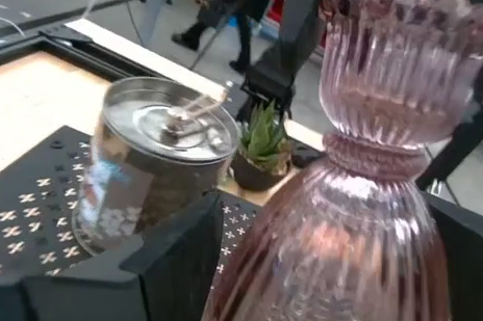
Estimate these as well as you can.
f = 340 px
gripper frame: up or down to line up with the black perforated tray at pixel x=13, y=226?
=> down
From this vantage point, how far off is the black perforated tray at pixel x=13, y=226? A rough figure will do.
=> ~19 centimeters
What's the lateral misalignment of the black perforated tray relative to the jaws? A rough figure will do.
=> left 17 centimeters
